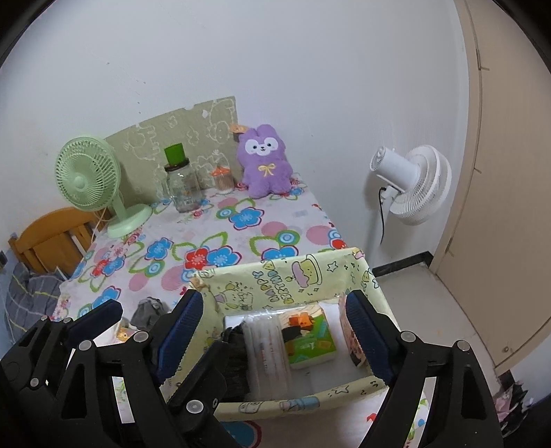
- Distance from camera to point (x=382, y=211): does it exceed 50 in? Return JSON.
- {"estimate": false}
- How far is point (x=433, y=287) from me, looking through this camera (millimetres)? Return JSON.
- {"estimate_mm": 1030}
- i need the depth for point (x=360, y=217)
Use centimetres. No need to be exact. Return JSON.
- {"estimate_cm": 88}
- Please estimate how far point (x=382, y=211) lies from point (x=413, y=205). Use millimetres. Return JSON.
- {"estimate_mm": 123}
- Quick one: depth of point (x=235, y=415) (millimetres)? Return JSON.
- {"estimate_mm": 104}
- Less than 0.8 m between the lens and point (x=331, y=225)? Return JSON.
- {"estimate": true}
